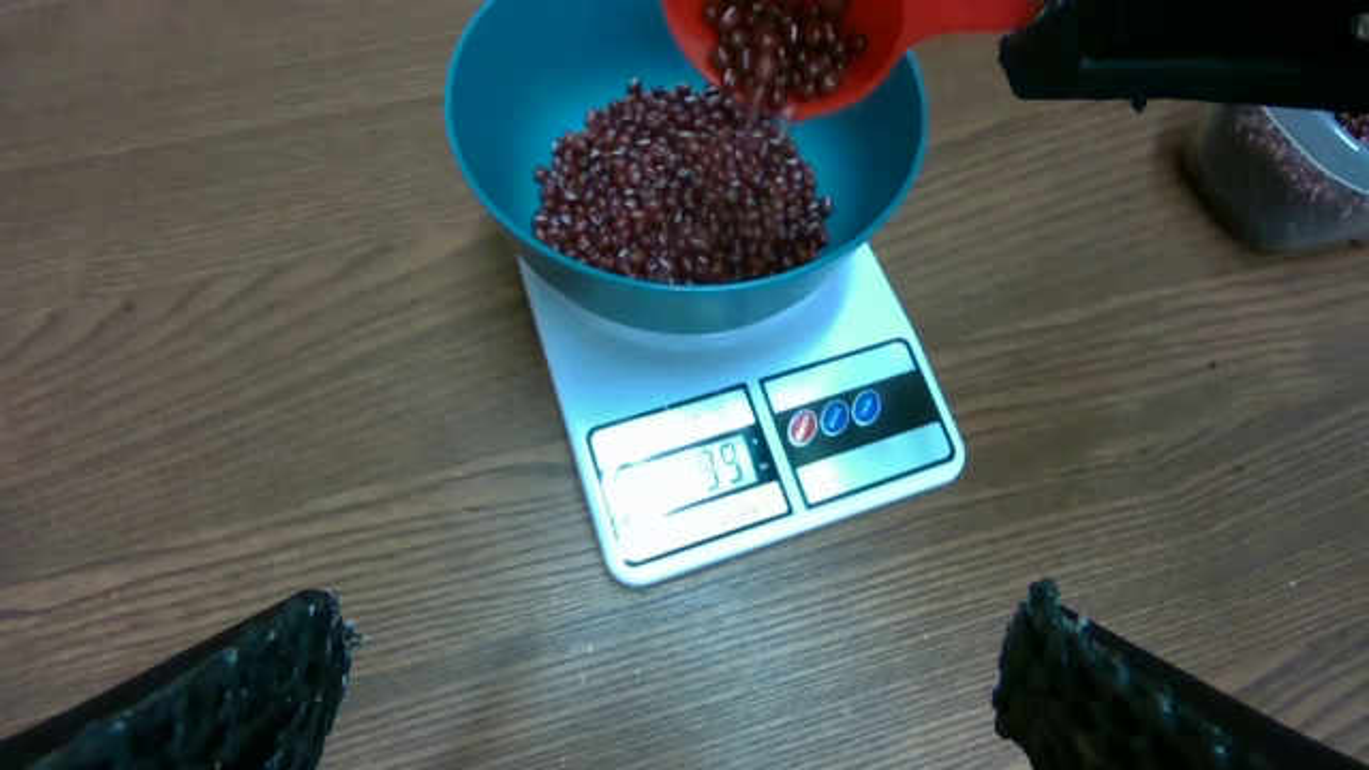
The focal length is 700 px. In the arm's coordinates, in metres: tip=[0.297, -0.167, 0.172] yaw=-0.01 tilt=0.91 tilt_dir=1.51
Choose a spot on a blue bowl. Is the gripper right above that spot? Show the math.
Blue bowl: pixel (548, 56)
Spot straight below the gripper: (653, 689)
Error right in the image ≈ -0.050 m
Error up in the image ≈ 0.234 m
Image right, in the arm's axes = (cos(yaw), sin(yaw)) = (cos(-0.01), sin(-0.01)) = (1.000, -0.010)
Image up, in the arm's axes = (-sin(yaw), cos(yaw)) = (0.010, 1.000)
Move = error right · image right + error up · image up = -0.050 · (1.000, -0.010) + 0.234 · (0.010, 1.000) = (-0.048, 0.235) m
New position = tip + move = (0.297, -0.167) + (-0.048, 0.235) = (0.249, 0.068) m
Length of the move = √((-0.048)² + 0.235²) = 0.240 m
Lined up (within 0.02 m)? 0.240 ≥ 0.02, so no
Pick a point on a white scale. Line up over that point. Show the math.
White scale: pixel (762, 428)
Spot straight below the gripper: (653, 689)
Error right in the image ≈ 0.040 m
Error up in the image ≈ 0.095 m
Image right, in the arm's axes = (cos(yaw), sin(yaw)) = (cos(-0.01), sin(-0.01)) = (1.000, -0.010)
Image up, in the arm's axes = (-sin(yaw), cos(yaw)) = (0.010, 1.000)
Move = error right · image right + error up · image up = 0.040 · (1.000, -0.010) + 0.095 · (0.010, 1.000) = (0.041, 0.095) m
New position = tip + move = (0.297, -0.167) + (0.041, 0.095) = (0.338, -0.072) m
Length of the move = √(0.041² + 0.095²) = 0.103 m
Lined up before moving (within 0.02 m)? 0.103 ≥ 0.02, so no
